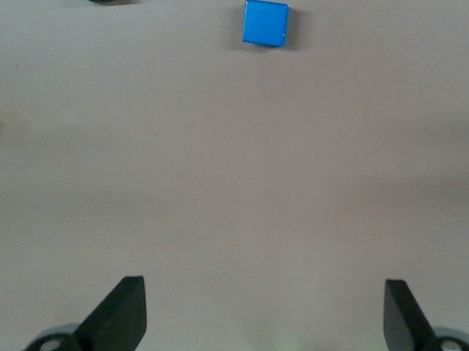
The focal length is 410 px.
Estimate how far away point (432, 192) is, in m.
0.580
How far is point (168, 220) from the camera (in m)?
0.606
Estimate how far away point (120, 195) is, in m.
0.599
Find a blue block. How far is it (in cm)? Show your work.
Pixel: (266, 18)
Opposite edges: (262, 45), (267, 1)
Span in the image = sqrt((267 - 262)^2 + (45 - 1)^2) = 44 px
Real span: about 5.1 cm
Depth = focal length * real span / span in the image = 410 * 5.1 / 44 = 47.5 cm
